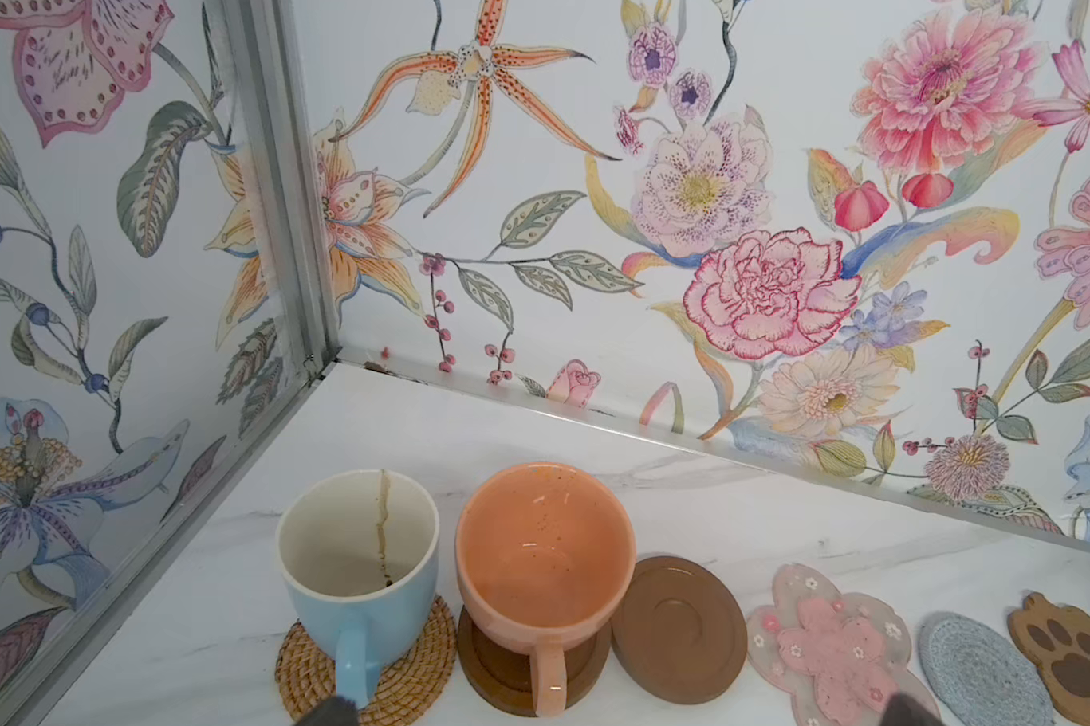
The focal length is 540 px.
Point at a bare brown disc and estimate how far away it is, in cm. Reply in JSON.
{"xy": [680, 629], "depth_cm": 41.5}
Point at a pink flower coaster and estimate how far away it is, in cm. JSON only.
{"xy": [830, 662], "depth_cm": 42.8}
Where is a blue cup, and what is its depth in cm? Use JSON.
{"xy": [357, 555], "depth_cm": 35.7}
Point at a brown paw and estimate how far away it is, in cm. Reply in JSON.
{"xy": [1087, 670], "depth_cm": 47.3}
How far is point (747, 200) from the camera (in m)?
0.467
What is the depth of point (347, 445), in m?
0.476
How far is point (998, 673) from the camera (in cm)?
45.0
